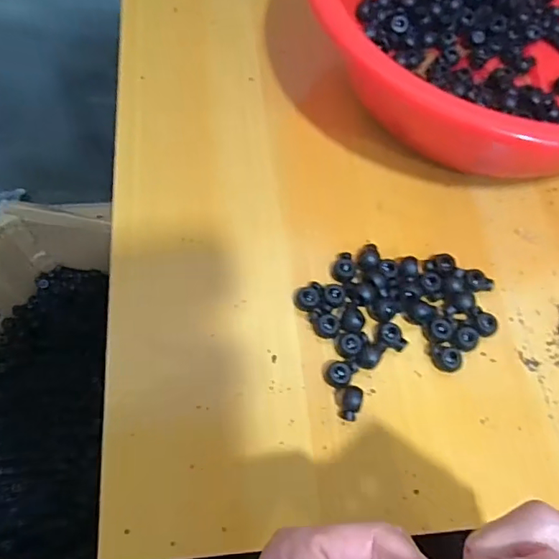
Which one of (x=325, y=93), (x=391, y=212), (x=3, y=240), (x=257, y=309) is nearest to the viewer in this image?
(x=257, y=309)

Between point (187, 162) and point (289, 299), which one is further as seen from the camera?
point (187, 162)

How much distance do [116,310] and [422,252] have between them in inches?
9.19

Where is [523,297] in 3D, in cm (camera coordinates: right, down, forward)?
(18.2, 1.4, 38.3)

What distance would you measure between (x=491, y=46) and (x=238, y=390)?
1.263ft

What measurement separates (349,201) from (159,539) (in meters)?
0.28

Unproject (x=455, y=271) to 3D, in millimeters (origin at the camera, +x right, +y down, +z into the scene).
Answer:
(128, -5, 373)

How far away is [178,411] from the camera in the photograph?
33.8cm

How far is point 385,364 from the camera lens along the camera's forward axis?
1.169 feet

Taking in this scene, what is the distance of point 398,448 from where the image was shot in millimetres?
330

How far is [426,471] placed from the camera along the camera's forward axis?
0.33 meters

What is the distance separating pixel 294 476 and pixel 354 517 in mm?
44

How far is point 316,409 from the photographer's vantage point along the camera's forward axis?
0.34 meters

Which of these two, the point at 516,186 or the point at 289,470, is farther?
the point at 516,186

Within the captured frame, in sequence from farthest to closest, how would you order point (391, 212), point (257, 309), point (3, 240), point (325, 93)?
point (3, 240) → point (325, 93) → point (391, 212) → point (257, 309)

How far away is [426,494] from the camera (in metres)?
0.32

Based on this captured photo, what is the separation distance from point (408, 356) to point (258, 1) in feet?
1.22

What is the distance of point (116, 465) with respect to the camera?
0.32m

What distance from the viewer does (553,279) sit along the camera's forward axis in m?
0.39

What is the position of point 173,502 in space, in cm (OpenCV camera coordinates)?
(-6.6, 13.9, 31.4)

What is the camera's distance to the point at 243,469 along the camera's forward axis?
0.32 meters

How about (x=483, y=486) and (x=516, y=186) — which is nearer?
(x=483, y=486)

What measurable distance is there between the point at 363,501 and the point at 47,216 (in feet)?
2.09
